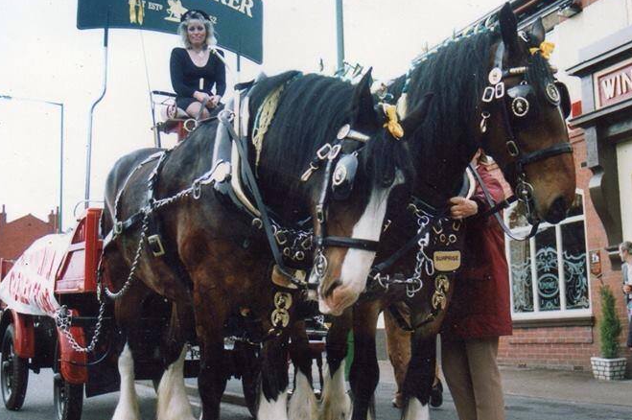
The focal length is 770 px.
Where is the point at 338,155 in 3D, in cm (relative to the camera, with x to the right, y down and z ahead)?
(11, -26, 364)

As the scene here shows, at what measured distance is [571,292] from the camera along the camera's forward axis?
12599mm

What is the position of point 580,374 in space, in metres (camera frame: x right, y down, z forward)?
(4.17, 2.59, 11.80)

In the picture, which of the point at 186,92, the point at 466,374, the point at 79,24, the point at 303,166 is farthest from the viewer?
the point at 79,24

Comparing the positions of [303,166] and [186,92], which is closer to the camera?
[303,166]

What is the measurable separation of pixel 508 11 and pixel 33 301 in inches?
204

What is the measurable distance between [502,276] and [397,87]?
51.4 inches

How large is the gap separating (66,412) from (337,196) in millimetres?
3809

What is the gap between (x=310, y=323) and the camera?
6798 millimetres

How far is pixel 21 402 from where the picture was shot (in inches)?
312

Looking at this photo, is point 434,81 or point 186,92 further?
point 186,92

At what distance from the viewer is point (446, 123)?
4093mm

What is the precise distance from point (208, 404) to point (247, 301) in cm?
60

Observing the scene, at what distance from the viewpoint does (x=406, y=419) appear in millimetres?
4314

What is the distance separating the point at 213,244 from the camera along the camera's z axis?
4.16 meters

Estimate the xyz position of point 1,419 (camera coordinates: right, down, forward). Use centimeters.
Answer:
(-297, 199, 738)

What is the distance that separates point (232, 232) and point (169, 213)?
2.54 ft

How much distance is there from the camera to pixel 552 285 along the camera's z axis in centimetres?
1297

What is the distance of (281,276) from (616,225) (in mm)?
8866

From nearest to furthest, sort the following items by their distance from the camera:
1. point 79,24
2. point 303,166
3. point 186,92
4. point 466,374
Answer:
point 303,166
point 466,374
point 186,92
point 79,24

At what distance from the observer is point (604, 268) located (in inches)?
462

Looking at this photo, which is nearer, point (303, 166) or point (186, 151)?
point (303, 166)

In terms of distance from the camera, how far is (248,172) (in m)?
4.11
